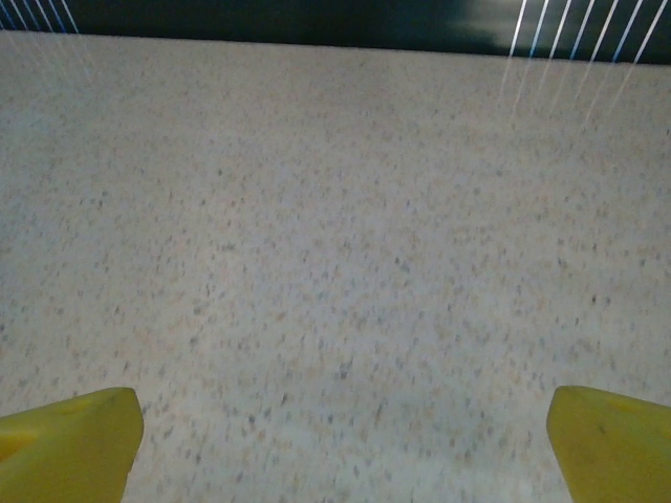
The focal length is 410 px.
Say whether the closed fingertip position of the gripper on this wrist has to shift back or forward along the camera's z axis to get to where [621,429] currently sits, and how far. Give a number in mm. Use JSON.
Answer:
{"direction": "back", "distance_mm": 22}

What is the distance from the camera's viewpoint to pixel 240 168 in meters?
0.289

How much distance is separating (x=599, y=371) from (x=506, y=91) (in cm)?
25.5

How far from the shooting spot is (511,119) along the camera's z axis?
316 mm

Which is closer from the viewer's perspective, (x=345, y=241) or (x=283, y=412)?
(x=283, y=412)

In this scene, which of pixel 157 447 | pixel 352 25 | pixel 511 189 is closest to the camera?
pixel 157 447

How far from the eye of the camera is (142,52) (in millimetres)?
434

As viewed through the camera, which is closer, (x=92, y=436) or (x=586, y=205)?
(x=92, y=436)

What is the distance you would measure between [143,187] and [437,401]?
232 mm

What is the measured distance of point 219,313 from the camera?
0.208 metres

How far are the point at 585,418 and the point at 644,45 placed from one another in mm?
432

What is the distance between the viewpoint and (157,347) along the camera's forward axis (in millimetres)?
197

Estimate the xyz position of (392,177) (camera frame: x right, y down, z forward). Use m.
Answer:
(0.037, -0.052, 0.275)

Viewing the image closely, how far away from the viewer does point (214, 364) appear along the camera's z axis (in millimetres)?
190

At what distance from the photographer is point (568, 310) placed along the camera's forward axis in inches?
7.89

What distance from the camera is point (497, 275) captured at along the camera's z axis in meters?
0.217

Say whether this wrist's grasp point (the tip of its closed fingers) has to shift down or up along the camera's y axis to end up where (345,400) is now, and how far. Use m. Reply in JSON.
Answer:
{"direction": "down", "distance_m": 0.028}

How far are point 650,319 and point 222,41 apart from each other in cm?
45.6

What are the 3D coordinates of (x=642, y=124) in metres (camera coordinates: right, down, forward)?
(0.229, -0.099, 0.305)

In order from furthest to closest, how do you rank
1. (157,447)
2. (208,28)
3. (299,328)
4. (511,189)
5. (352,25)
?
(208,28) → (352,25) → (511,189) → (299,328) → (157,447)

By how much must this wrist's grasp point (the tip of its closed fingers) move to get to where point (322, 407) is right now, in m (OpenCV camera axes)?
(-0.008, 0.030, 0.081)

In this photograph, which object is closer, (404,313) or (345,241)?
(404,313)

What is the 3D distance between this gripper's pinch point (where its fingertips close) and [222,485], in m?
0.094

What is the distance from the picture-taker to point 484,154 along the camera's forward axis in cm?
28.8

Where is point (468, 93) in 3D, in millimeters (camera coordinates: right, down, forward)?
(111, -138, 346)

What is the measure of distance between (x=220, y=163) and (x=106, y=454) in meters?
0.239

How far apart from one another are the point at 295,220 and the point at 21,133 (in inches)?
10.26
